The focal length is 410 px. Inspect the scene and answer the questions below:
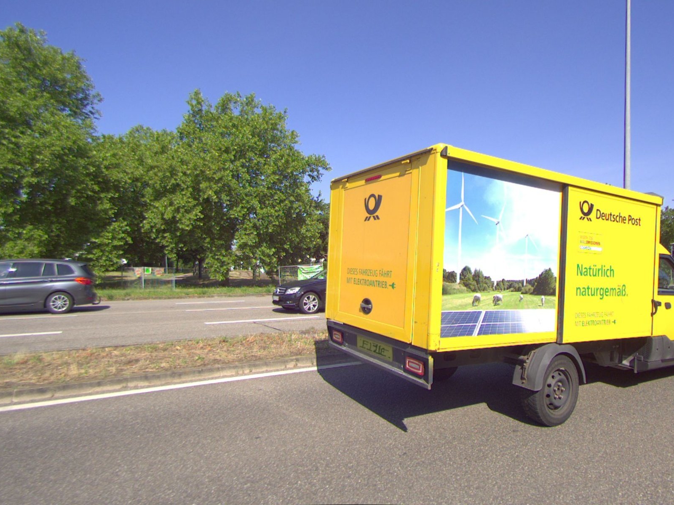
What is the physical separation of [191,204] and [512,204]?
27518 mm

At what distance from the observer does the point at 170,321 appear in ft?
31.8

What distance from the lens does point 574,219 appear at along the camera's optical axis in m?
3.79

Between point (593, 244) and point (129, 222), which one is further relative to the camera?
point (129, 222)

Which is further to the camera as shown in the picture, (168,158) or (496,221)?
(168,158)

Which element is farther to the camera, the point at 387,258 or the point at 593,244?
the point at 593,244

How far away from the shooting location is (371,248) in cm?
279

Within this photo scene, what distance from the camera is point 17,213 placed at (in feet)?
80.8

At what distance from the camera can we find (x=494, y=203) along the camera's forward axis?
131 inches

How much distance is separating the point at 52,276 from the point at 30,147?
15189 millimetres

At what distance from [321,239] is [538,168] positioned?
2.20 meters

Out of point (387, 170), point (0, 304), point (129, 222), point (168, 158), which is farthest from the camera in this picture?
point (129, 222)

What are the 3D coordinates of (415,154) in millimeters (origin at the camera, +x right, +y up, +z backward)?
(569, 676, -2945)

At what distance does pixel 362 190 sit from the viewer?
2.76m

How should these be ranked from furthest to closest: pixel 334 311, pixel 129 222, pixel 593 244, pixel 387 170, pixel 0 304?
1. pixel 129 222
2. pixel 0 304
3. pixel 593 244
4. pixel 387 170
5. pixel 334 311

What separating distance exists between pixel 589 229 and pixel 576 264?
1.22 ft

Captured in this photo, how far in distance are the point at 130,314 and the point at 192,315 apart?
1789mm

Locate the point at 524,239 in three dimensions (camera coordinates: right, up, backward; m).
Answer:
(1.60, 0.11, -3.46)

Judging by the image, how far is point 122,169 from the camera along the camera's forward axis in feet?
94.9

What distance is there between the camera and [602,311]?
4.02m

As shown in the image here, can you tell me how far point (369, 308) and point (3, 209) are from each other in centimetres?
2753

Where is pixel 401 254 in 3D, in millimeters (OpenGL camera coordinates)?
(466, -17, -2929)

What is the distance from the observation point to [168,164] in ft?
95.5
